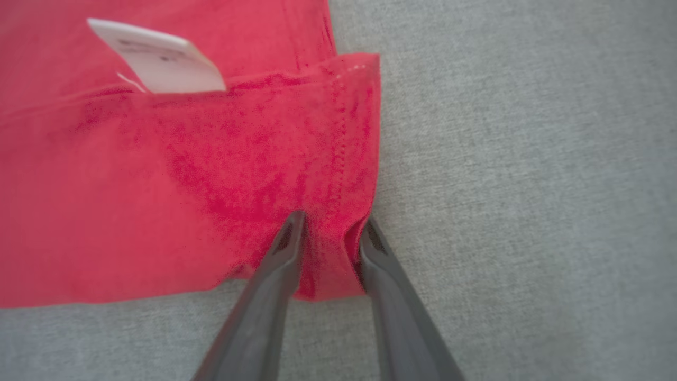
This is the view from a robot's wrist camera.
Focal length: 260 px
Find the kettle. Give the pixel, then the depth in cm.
No kettle in view.

camera to the white label distance pls
In cm, please. A rough figure will do.
9 cm.

Range to point (308,262)? In cm, please. A rough figure will do.
10 cm.

